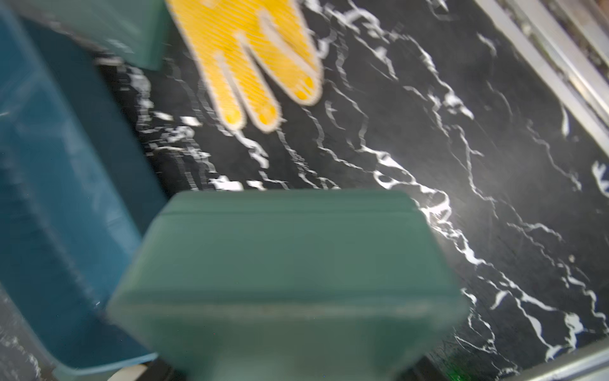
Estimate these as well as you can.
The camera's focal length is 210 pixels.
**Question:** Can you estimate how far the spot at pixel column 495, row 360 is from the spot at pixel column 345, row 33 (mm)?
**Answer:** 340 mm

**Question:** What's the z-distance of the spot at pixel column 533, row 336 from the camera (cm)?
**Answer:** 21.0 cm

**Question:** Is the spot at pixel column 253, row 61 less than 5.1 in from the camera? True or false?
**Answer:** false

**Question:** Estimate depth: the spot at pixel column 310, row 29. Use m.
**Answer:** 0.189 m

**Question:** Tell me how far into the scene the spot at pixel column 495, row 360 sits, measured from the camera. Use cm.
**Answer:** 22.5 cm

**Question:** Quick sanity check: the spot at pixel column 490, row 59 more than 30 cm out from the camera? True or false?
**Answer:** false

